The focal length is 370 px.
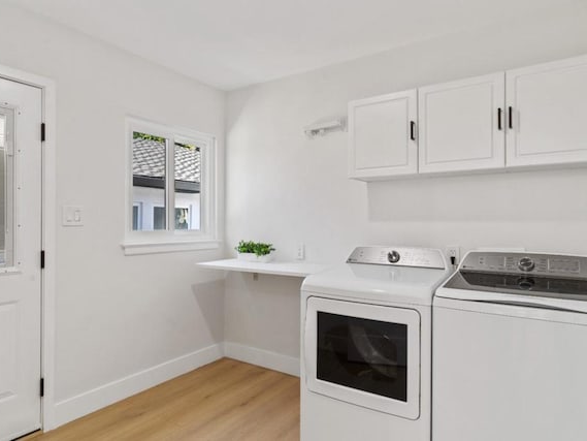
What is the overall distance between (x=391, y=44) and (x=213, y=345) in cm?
283

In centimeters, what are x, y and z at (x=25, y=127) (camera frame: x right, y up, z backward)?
(-153, 53, -211)

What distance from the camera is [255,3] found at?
6.68ft

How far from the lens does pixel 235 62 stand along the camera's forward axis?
2816 millimetres

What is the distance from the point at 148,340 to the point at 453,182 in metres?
2.45

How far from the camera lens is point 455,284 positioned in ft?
5.81

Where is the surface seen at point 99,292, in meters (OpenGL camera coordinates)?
(-1.29, -0.48, -2.47)

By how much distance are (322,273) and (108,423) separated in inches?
63.7

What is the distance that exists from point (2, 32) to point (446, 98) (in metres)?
2.47

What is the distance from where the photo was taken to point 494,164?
1.96 metres

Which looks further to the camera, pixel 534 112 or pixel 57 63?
pixel 57 63

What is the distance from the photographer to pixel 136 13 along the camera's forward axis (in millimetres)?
2149

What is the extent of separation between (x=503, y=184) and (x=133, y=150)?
8.34ft

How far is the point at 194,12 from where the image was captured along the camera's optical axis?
7.00 feet

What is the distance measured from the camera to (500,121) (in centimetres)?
193

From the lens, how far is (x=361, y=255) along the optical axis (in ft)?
8.20

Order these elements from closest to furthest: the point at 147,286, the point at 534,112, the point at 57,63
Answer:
the point at 534,112, the point at 57,63, the point at 147,286

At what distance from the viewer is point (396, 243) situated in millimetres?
2546

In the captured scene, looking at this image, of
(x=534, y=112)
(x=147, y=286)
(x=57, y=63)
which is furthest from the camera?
(x=147, y=286)

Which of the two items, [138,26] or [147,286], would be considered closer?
[138,26]

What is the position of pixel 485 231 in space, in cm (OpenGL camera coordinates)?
(117, -7, -223)

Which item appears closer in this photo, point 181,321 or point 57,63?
point 57,63

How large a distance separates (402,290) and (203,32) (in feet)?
6.51
